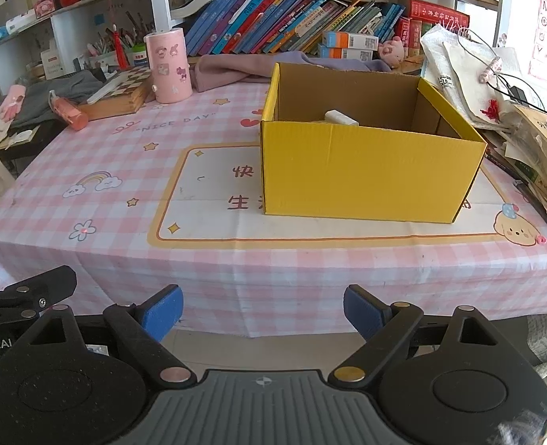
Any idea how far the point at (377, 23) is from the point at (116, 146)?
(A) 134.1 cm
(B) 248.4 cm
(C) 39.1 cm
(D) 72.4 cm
D
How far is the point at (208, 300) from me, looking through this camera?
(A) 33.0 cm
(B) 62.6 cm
A
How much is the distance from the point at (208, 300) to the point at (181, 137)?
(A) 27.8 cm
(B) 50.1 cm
A
